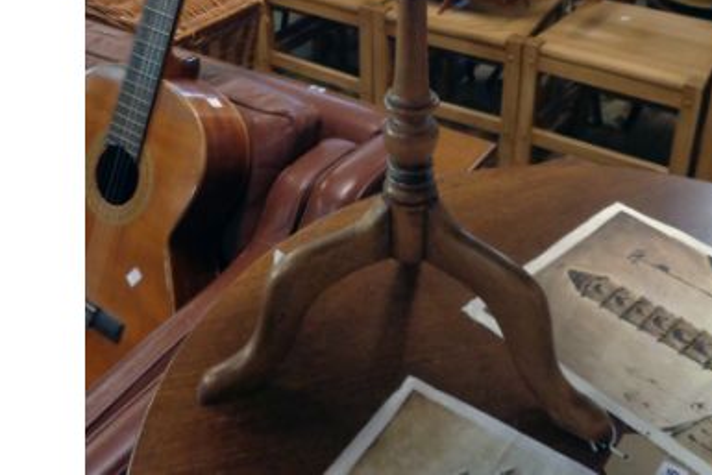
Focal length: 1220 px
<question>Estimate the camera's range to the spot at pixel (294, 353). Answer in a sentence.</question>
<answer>The distance from the camera to the spot at pixel (294, 353) is 1.22 m.</answer>
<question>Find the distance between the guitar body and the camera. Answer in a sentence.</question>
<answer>The camera depth at the guitar body is 1.55 m.</answer>
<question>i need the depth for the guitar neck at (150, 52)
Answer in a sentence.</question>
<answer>The camera depth at the guitar neck at (150, 52) is 1.61 m.</answer>
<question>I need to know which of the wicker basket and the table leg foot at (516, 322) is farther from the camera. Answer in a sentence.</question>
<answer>Of the wicker basket and the table leg foot at (516, 322), the more distant from the viewpoint is the wicker basket.</answer>
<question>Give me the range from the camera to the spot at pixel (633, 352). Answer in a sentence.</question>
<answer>The camera's distance to the spot at pixel (633, 352) comes out to 1.23 m.</answer>
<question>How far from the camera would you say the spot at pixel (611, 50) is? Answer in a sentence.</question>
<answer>The spot at pixel (611, 50) appears at a camera distance of 2.05 m.</answer>
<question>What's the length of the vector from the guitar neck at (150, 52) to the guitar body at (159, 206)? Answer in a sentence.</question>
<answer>The distance separating the guitar neck at (150, 52) and the guitar body at (159, 206) is roughly 0.21 m.</answer>
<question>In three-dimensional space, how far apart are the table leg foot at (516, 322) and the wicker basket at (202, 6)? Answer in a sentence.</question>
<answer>The Euclidean distance from the table leg foot at (516, 322) to the wicker basket at (202, 6) measures 1.12 m.</answer>
